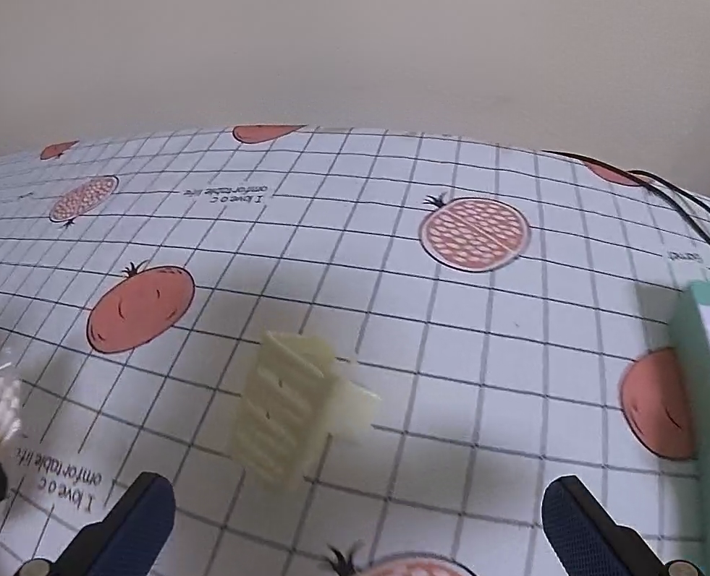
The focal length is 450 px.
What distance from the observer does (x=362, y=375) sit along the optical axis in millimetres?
193

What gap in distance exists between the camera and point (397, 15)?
336mm

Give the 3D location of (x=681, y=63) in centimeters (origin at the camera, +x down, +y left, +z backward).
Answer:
(-20.7, -27.7, -27.2)

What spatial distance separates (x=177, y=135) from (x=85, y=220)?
127 millimetres

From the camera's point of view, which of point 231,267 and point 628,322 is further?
point 231,267

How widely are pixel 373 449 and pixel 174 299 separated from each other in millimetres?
141

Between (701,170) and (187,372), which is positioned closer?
(187,372)

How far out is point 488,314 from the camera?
21.2cm

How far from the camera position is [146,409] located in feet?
0.618

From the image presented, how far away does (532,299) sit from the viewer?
21.6cm

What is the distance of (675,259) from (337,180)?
23.1cm

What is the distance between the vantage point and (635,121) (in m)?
0.328

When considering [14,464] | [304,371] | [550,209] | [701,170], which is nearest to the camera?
[304,371]

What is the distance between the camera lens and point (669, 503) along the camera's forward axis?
136mm

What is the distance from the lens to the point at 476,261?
0.237 m

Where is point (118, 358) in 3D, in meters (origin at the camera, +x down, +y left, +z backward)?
(0.034, 0.126, -0.211)

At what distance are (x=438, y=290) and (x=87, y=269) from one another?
0.228 metres

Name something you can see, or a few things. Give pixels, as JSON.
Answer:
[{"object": "thin black cable", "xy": [690, 219]}]
